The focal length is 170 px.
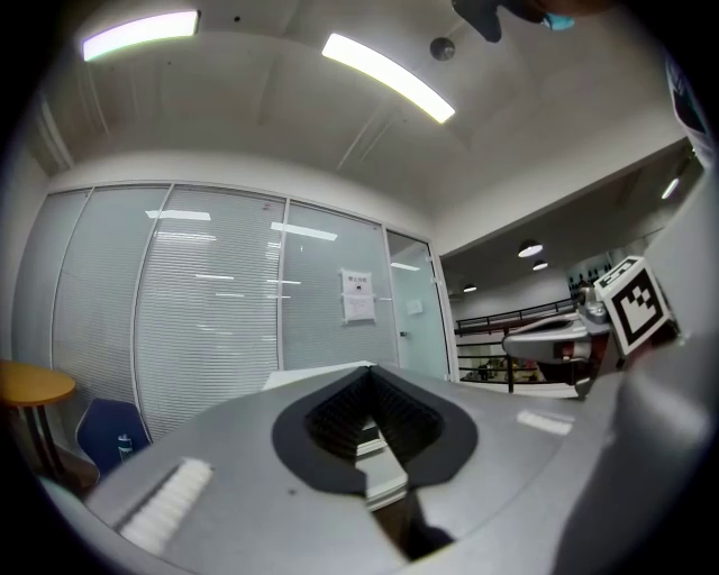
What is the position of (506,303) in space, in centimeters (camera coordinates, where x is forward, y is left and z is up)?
(464.8, -487.3, -61.7)

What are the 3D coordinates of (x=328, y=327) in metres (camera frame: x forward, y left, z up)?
(1.300, 0.256, -0.332)

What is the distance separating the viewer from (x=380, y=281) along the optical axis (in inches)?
66.50

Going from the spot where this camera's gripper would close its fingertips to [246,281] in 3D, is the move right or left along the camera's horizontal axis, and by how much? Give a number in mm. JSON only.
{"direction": "left", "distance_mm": 819}

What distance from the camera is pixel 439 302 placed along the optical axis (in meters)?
2.187

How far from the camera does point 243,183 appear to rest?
118.7 centimetres

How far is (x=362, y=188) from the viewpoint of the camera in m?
1.931

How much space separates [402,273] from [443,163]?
201.7 cm

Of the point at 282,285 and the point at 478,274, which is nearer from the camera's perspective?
the point at 282,285

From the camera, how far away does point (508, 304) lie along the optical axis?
4.580 metres

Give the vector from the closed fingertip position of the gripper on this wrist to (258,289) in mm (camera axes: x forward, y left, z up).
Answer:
(992, 736, 27)

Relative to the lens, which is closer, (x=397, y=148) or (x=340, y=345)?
(x=340, y=345)

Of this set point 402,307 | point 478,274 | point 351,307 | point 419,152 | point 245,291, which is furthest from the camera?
point 478,274

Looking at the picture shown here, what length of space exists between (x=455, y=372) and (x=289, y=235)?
248.5cm

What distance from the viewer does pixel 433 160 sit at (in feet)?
7.151

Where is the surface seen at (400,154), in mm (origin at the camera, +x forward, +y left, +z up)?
(2089, -581, 1932)

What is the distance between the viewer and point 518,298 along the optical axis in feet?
14.115

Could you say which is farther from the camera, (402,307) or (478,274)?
(478,274)

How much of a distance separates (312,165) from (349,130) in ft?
2.374

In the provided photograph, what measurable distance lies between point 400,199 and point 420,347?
2.034m

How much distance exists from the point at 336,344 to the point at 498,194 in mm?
2541

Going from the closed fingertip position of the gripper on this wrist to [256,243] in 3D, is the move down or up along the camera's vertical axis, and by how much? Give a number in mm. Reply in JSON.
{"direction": "up", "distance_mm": 381}

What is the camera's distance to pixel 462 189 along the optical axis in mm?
2083

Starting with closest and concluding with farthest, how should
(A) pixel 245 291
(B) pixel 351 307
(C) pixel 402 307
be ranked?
1. (A) pixel 245 291
2. (B) pixel 351 307
3. (C) pixel 402 307

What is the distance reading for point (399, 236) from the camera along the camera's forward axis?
210.3 centimetres

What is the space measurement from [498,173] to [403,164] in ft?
4.502

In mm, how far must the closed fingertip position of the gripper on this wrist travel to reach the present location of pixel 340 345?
1288
